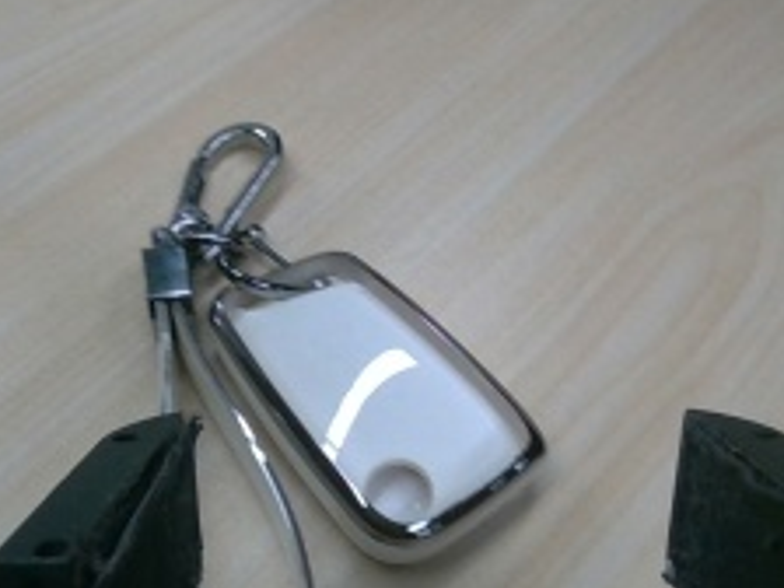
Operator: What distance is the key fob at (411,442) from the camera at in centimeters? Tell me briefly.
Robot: 14.6 cm, roughly.
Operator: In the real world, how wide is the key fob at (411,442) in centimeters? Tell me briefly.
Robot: Around 4.1 cm across.
